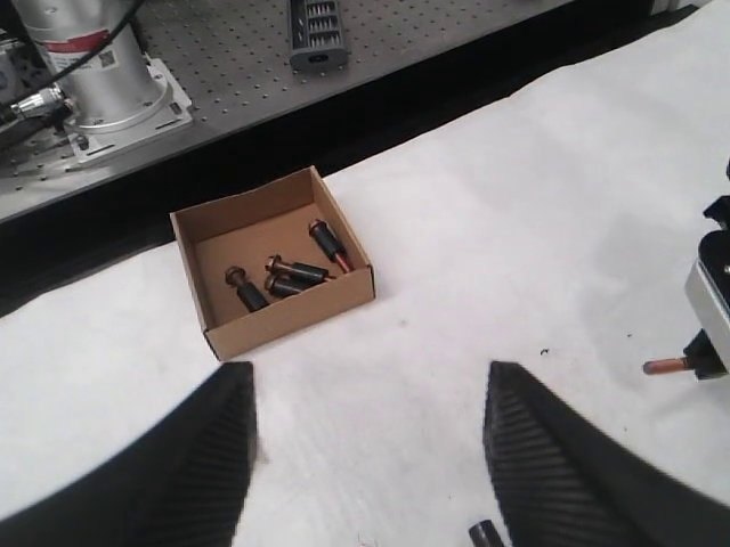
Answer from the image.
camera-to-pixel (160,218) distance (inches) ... 25.1
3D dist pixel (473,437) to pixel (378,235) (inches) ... 8.9
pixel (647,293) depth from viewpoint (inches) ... 19.8
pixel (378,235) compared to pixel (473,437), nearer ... pixel (473,437)
